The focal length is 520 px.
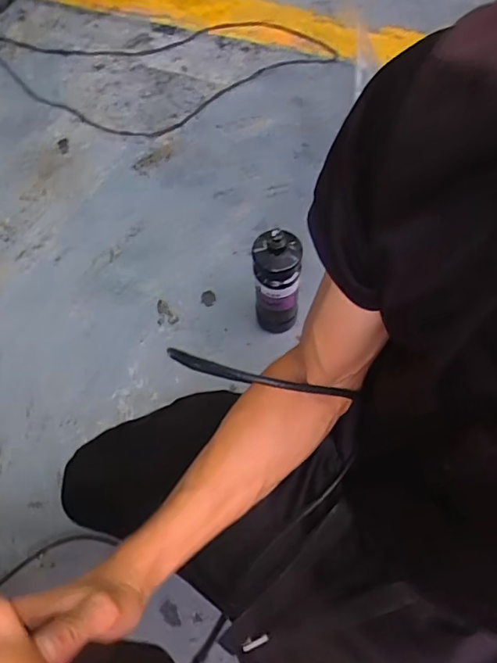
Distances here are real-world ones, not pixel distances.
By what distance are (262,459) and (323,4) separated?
1.51 metres

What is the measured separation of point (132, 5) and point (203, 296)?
97.0cm

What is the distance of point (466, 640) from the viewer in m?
0.52

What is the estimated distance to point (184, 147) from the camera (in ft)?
4.11

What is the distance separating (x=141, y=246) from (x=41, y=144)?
39.1 centimetres

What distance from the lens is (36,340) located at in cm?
103.9

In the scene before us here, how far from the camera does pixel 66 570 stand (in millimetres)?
866

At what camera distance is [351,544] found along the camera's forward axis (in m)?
0.57

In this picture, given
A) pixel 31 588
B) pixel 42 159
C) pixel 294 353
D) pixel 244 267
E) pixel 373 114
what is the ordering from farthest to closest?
pixel 42 159
pixel 244 267
pixel 31 588
pixel 294 353
pixel 373 114

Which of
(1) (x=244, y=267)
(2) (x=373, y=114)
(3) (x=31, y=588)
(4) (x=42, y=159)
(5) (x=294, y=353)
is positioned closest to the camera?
(2) (x=373, y=114)

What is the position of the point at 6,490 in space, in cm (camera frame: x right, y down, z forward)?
(-43.1, 28.3, 92.3)

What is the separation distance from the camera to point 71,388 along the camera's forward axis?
99.6 centimetres

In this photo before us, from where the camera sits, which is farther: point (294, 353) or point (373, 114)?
point (294, 353)

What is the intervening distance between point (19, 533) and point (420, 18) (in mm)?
1670

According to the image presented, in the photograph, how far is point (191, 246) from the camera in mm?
1125

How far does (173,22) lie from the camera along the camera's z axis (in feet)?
4.74

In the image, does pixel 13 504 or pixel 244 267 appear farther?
pixel 244 267

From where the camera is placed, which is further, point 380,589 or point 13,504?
point 13,504

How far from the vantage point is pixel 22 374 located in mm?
1010

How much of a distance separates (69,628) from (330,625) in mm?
327

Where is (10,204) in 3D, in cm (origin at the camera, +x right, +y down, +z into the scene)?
(-54.9, -29.3, 119.6)

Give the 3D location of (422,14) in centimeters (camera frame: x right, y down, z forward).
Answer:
(51.1, -93.1, 152.4)

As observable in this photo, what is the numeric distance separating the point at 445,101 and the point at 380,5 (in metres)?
1.53
